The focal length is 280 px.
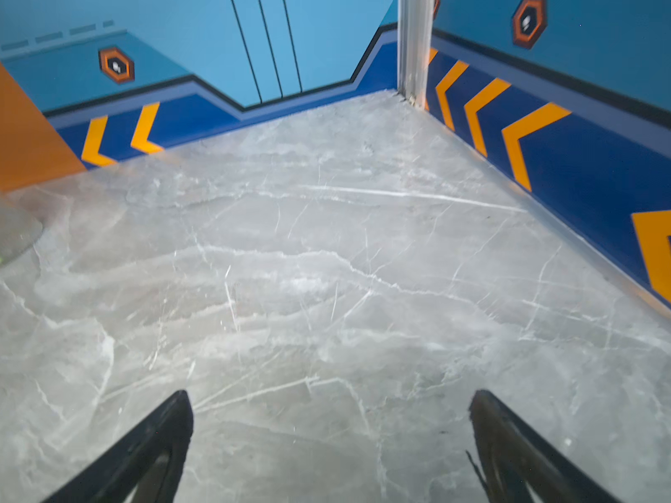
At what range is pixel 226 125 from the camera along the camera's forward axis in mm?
491

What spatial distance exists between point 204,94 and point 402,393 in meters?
0.498

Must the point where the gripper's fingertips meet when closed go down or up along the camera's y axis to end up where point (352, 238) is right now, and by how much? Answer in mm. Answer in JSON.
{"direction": "up", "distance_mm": 59}

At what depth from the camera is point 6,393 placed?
211 millimetres

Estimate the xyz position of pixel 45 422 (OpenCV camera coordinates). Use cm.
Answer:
(-19.9, 11.0, 19.3)

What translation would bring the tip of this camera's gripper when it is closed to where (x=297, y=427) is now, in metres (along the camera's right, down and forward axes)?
(-0.020, 0.051, 0.077)

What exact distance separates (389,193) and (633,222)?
0.207 meters

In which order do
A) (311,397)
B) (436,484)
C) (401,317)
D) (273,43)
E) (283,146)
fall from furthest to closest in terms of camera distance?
(273,43)
(283,146)
(401,317)
(311,397)
(436,484)

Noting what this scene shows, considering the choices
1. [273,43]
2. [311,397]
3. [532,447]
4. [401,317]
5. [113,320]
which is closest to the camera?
[532,447]

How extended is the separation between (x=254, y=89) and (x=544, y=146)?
425 millimetres

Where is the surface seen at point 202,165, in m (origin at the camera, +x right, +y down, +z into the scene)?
(-0.191, -0.115, 0.397)

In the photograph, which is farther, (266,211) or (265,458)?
(266,211)

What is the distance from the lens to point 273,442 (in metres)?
0.169

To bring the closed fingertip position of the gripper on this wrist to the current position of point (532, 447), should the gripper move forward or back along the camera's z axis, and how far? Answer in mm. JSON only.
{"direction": "back", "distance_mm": 26}

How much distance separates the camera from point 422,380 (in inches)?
7.08

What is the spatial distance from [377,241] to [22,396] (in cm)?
29.5

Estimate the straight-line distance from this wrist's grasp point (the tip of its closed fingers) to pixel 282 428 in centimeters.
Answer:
9.8

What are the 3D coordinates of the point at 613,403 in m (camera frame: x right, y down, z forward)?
(0.153, 0.078, 0.161)

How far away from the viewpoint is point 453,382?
0.177 meters

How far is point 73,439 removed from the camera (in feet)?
0.602

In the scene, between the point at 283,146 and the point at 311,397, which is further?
the point at 283,146

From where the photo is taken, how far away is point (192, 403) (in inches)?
7.41

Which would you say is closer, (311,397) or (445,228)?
(311,397)

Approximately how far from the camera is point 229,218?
31.0 cm

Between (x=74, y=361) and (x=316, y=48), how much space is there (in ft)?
1.604

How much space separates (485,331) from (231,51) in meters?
0.488

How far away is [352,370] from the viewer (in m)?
0.189
